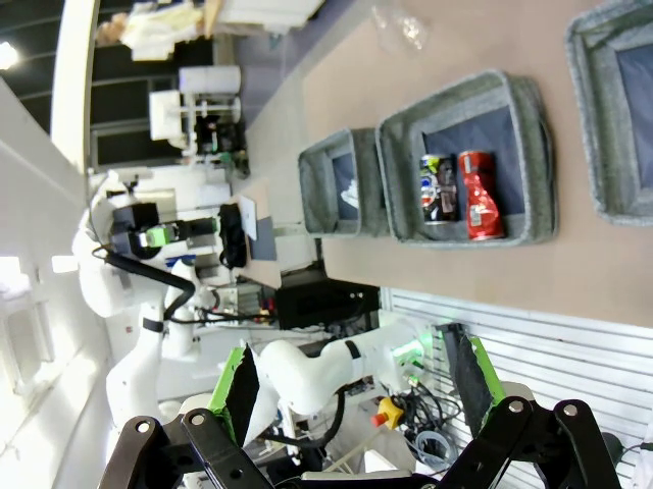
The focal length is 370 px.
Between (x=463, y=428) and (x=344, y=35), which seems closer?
(x=463, y=428)

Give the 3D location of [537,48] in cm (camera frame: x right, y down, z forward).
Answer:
(28.3, -27.4, 38.6)

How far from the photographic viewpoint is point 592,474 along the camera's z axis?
6.7 centimetres

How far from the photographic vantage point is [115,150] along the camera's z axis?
17.470ft

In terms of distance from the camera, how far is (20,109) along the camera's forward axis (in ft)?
7.512

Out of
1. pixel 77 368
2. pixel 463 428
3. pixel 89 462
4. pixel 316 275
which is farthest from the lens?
pixel 77 368

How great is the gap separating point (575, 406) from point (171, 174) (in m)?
6.444

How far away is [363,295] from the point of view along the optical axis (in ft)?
7.342

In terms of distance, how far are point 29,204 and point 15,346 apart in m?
1.410

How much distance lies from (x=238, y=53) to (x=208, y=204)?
256.0cm

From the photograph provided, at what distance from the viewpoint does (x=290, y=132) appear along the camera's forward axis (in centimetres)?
350.1

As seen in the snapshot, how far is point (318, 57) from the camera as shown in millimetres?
2751

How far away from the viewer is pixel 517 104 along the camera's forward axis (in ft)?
1.238

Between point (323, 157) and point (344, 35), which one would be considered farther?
point (344, 35)

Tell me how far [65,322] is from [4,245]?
1472mm

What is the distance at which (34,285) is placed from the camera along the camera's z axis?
252.4 cm

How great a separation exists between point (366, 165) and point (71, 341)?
12.839ft

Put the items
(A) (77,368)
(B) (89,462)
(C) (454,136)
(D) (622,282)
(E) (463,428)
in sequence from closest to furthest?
1. (D) (622,282)
2. (C) (454,136)
3. (E) (463,428)
4. (B) (89,462)
5. (A) (77,368)

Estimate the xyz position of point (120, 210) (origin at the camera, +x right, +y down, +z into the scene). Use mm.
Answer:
(-311, -68, 512)

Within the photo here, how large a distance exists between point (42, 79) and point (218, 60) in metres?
3.080

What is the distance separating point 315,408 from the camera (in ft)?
2.547

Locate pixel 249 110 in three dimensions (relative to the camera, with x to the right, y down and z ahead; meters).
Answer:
(-1.020, -1.961, 4.770)

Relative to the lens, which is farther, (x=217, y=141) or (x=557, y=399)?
(x=217, y=141)
